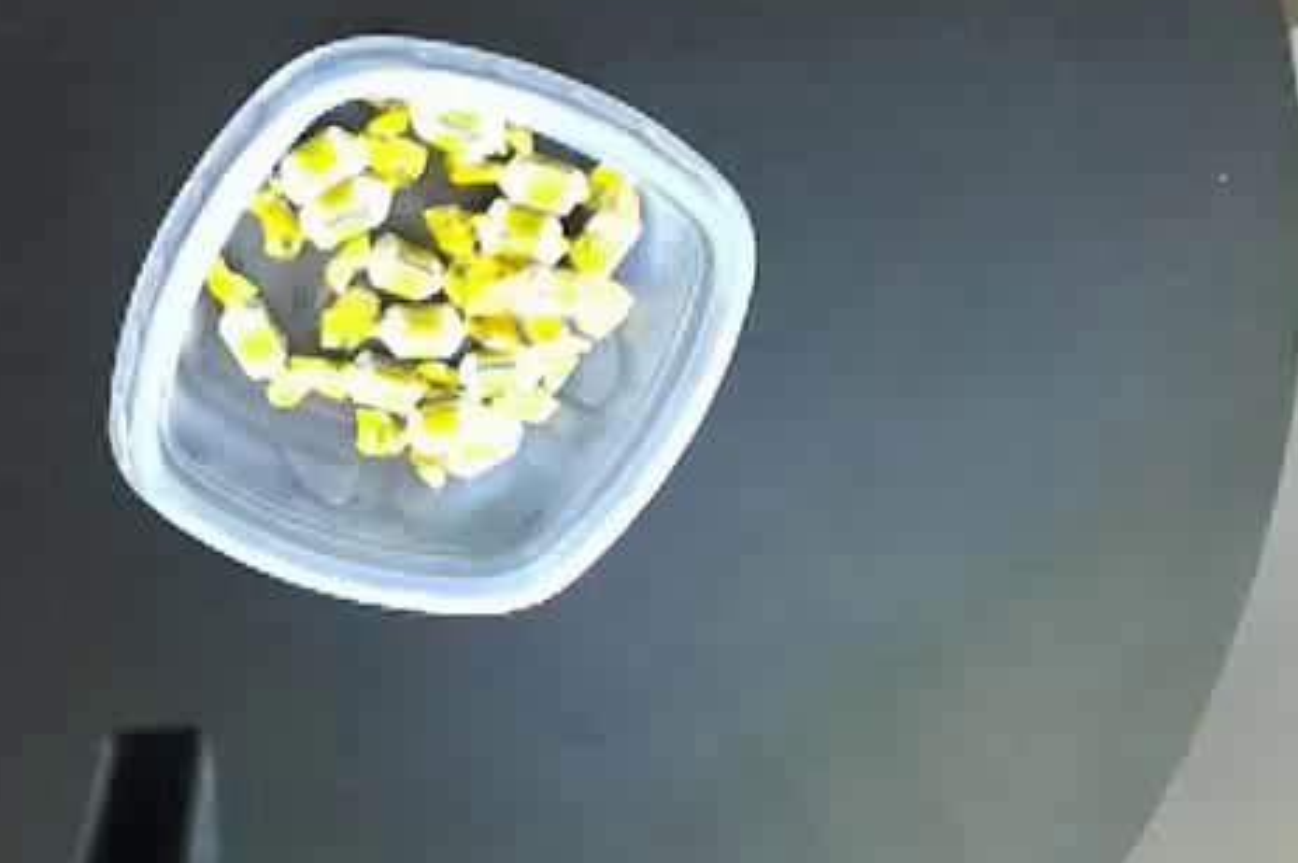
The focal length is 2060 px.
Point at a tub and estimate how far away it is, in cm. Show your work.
Pixel: (312, 500)
Endpoints: (300, 587), (557, 73)
Size in pixels = √((557 - 300)² + (587 - 73)²) = 575 px
Actual size ≈ 17.6 cm
Distance from the camera = focal length × actual size / size in pixels = 2060 × 17.6 / 575 = 63.1 cm
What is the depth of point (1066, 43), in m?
0.605
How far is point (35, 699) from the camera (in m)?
0.695
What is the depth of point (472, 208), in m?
0.619
